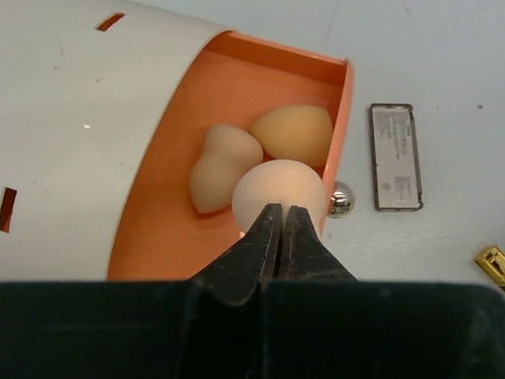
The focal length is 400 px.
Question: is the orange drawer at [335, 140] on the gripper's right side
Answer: Yes

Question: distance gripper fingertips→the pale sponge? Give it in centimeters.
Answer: 1.2 centimetres

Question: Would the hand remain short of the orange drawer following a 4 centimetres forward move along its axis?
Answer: Yes

